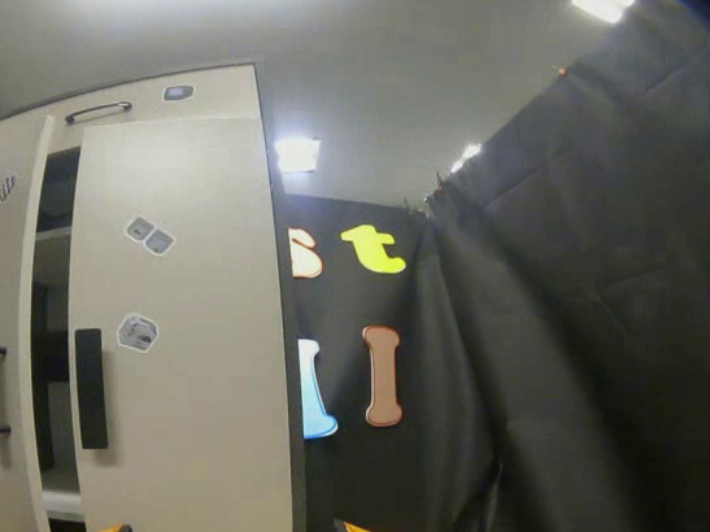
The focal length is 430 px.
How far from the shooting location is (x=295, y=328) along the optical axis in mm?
481

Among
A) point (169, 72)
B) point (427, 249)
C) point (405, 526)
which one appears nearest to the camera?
point (169, 72)

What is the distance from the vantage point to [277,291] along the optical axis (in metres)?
0.487

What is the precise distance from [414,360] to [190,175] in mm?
921

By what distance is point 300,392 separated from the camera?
0.456m

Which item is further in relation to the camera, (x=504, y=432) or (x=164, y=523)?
(x=504, y=432)

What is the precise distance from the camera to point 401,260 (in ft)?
4.576

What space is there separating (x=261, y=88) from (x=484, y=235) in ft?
3.017

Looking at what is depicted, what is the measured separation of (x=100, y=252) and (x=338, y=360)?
759 millimetres

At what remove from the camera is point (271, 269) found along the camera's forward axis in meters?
0.494

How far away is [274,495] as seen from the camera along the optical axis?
0.399 metres

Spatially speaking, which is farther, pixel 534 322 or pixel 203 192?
pixel 534 322

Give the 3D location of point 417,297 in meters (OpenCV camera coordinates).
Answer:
(0.209, 0.111, 1.360)

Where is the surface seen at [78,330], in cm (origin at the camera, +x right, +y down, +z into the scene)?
(-30.0, 7.0, 37.1)

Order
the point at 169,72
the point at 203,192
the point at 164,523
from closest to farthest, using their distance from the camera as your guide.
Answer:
the point at 164,523
the point at 203,192
the point at 169,72

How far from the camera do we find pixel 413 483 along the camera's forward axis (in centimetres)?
102.6

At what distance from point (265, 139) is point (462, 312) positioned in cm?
98.6

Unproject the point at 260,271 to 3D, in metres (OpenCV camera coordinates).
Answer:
(-0.113, 0.007, 0.487)

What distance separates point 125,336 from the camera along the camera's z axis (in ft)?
1.307

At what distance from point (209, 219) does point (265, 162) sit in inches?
5.03

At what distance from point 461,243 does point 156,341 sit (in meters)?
1.198

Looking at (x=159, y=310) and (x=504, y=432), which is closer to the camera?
(x=159, y=310)

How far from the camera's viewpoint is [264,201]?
523 millimetres
